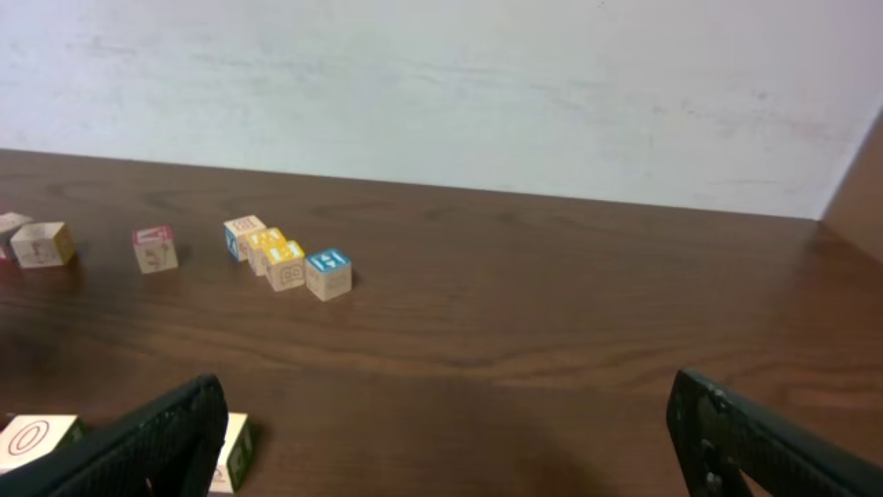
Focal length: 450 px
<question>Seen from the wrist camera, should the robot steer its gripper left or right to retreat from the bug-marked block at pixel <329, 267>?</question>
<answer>right</answer>
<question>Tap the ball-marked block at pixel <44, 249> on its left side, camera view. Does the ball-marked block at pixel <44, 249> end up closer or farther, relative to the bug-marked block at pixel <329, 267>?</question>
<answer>closer</answer>
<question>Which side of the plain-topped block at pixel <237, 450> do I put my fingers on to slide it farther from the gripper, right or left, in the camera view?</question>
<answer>right</answer>
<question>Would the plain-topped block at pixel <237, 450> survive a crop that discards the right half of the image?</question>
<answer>yes</answer>
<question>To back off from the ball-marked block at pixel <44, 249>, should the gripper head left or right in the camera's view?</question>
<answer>right</answer>
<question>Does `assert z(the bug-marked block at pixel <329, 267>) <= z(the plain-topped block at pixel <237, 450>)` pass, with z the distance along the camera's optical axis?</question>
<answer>no</answer>
